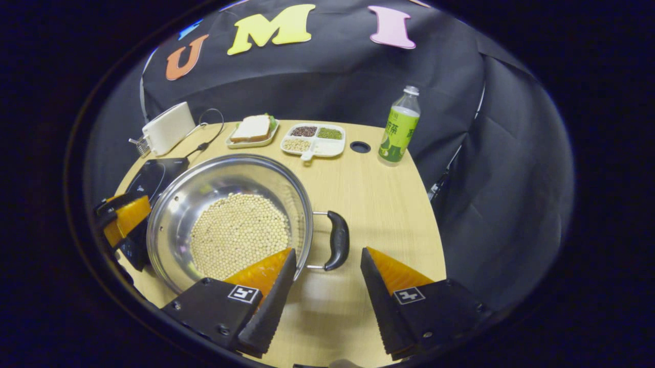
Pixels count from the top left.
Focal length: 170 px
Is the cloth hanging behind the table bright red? No, it's dark.
Who's closer to the camera, pixel (364,123) or the point at (337,248)? The point at (337,248).
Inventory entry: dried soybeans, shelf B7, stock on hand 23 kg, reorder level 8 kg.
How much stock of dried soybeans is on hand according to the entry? 23 kg
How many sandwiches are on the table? Just one
Depth of pixel (437,126) from the viewer? [cm] Around 55.9cm.
Tell me the distance from the viewpoint to pixel (194,168). [cm] Around 22.7cm.
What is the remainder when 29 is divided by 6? The remainder is 5, because 6 times 4 is 24 and 29 minus 24 is 5.
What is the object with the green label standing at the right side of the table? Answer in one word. Bottle
